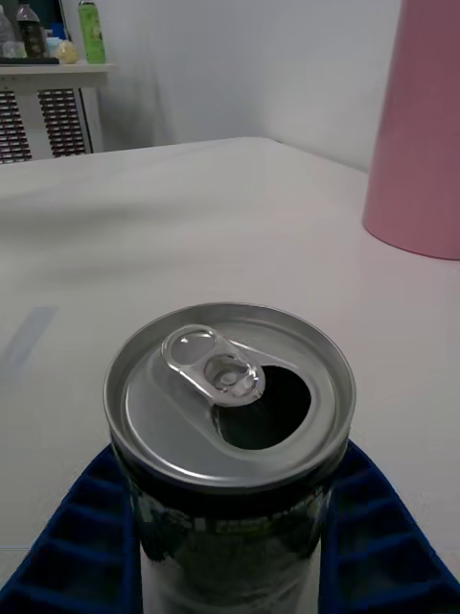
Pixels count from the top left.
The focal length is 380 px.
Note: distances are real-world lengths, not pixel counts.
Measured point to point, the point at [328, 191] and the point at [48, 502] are 47 centimeters apart.
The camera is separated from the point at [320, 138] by 66 centimeters.
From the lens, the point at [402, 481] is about 17 centimeters away.
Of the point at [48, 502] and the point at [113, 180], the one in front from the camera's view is the point at [48, 502].
